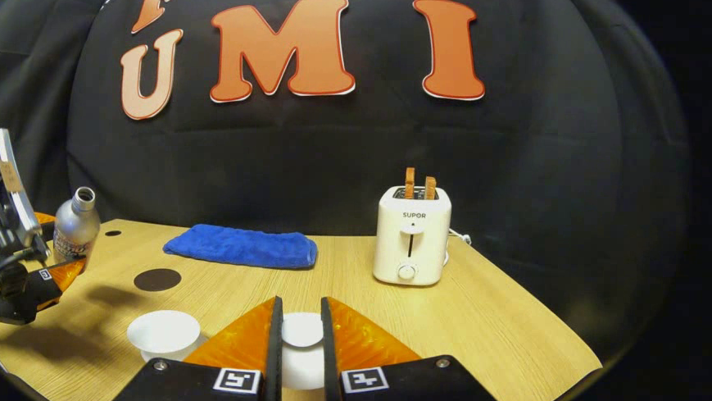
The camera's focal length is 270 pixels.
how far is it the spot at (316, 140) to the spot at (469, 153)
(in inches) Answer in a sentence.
The distance separating the spot at (316, 140) and the spot at (469, 153) is roughly 14.0 inches.
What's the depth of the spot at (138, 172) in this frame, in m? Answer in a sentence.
The distance from the camera to the spot at (138, 172) is 0.616 meters.
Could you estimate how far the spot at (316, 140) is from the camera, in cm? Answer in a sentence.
The spot at (316, 140) has a depth from the camera of 57.8 centimeters.
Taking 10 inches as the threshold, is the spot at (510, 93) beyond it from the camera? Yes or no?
Yes.
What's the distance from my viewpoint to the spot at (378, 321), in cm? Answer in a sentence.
The spot at (378, 321) lies at roughly 32.7 centimeters from the camera.
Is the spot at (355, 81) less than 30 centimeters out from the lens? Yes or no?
No.
